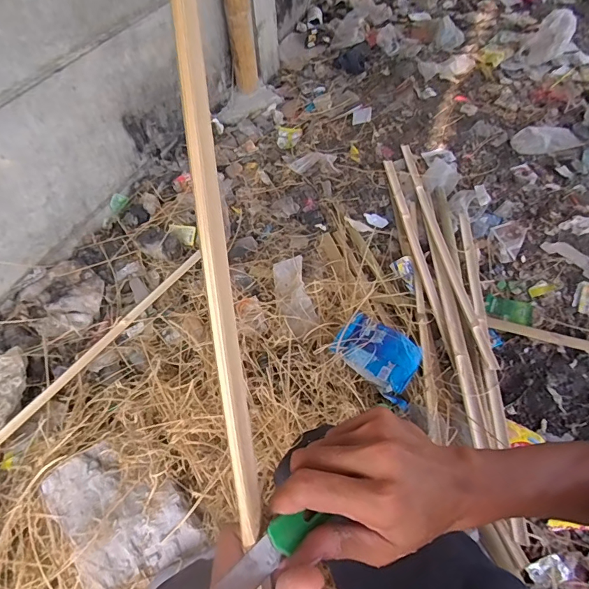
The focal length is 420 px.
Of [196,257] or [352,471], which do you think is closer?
[352,471]

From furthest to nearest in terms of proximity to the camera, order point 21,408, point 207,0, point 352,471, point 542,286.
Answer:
point 207,0, point 542,286, point 21,408, point 352,471

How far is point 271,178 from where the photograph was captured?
4.824ft

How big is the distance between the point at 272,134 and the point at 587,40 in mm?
1296

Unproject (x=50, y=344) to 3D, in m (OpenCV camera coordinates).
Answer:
(-0.603, 0.124, 1.050)

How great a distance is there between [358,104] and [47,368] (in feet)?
4.573

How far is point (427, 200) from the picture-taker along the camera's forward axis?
1.307 m

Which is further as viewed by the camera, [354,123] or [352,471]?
[354,123]

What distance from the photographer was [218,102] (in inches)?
66.74

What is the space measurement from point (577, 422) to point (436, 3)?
6.475 feet

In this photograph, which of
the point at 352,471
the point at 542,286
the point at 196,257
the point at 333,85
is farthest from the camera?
the point at 333,85

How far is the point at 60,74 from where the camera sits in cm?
105.8

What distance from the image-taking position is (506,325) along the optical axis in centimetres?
103.5

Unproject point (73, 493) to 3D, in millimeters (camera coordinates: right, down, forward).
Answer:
(-406, 365, 780)

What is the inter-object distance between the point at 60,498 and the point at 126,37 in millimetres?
1191

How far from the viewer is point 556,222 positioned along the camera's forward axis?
1.211 m

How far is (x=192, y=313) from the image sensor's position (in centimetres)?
105.9

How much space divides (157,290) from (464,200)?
93.8 centimetres

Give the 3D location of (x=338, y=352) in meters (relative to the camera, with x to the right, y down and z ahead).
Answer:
(0.098, 0.127, 0.937)

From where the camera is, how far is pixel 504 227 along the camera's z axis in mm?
1217

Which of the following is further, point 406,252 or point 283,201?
point 283,201

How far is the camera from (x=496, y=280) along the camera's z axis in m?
1.141

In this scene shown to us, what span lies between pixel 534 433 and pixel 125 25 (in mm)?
1467
